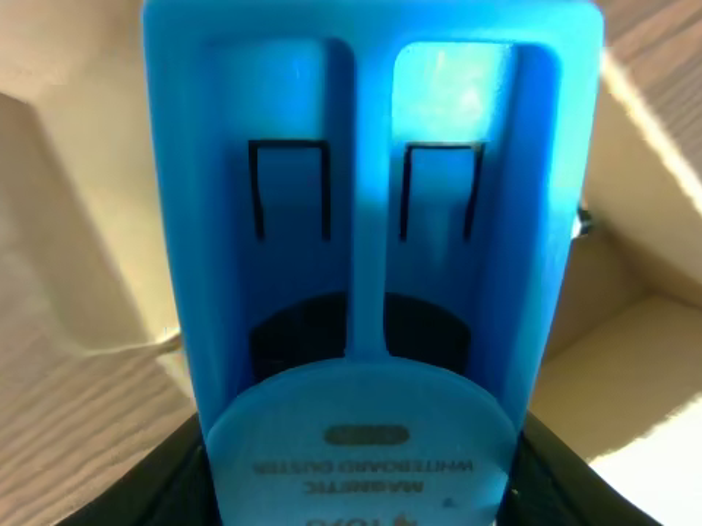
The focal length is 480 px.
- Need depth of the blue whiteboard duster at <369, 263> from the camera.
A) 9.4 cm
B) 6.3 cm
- B)
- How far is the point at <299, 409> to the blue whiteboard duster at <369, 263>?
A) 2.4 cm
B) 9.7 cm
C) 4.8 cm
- A)
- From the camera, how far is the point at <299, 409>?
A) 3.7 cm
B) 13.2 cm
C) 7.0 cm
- C)
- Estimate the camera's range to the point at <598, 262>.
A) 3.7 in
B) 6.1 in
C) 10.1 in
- C)
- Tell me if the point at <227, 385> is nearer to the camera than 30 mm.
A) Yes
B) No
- B)
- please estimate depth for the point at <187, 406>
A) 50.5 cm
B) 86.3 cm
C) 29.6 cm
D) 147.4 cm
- C)
